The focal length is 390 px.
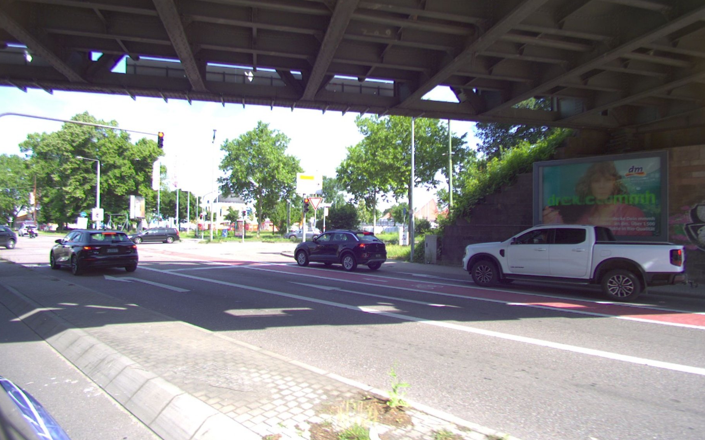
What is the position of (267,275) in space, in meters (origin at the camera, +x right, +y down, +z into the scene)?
(-2.73, 1.74, 12.45)

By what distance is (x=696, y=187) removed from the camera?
1207cm

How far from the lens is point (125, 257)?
1218 cm

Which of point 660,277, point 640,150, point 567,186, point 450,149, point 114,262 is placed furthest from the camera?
point 450,149

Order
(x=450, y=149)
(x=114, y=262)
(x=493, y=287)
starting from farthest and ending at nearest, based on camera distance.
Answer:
1. (x=450, y=149)
2. (x=114, y=262)
3. (x=493, y=287)

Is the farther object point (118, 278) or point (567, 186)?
point (567, 186)

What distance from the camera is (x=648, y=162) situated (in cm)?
1258

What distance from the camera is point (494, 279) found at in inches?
441

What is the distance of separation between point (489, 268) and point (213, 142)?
108 feet

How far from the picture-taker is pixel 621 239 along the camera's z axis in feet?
31.0

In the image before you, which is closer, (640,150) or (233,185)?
(640,150)

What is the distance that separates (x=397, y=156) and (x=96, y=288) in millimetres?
22135

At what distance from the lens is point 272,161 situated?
4494cm

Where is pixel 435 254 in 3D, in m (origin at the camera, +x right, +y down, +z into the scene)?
(3.75, 1.50, 17.71)

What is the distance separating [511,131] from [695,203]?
16.9m

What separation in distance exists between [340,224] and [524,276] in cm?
4609

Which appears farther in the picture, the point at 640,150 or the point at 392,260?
the point at 392,260

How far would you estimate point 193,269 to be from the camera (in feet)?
45.6

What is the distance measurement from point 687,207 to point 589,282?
5308mm

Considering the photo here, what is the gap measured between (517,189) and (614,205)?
128 inches

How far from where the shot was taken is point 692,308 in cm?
836

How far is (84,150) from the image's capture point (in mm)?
67584

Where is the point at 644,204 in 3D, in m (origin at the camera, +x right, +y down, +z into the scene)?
(9.31, -0.47, 12.67)
